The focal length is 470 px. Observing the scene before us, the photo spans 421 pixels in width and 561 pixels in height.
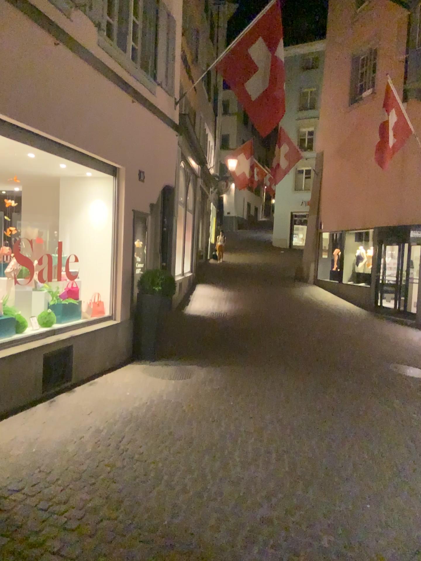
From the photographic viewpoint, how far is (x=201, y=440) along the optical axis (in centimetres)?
422

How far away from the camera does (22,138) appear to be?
429 cm

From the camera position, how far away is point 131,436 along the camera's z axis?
411cm

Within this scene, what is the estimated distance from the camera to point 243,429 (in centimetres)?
457

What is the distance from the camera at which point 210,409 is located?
16.4ft

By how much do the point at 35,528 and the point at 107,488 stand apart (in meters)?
0.62

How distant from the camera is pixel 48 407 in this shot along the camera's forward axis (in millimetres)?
4457

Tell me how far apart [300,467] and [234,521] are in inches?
45.6

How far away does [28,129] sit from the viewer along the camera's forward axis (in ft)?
14.1

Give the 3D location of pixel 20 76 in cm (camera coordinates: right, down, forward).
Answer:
(-170, -177, 418)

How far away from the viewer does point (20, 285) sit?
15.5 feet

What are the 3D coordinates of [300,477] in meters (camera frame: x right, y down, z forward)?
(0.73, 1.64, 3.77)

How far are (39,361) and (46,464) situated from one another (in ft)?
4.89

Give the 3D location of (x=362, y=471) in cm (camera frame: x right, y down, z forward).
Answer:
(135, 174, 413)

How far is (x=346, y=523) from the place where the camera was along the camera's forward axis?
3.22 m
